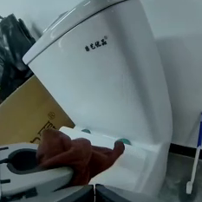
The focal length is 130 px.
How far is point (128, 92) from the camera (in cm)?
22.9
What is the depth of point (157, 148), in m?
0.30
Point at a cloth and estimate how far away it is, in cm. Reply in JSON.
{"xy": [74, 155], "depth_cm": 16.8}
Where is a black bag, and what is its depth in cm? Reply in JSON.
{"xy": [4, 37], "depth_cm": 42.0}
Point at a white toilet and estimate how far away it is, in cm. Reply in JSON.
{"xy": [113, 69], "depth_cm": 20.8}
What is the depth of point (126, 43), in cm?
17.1
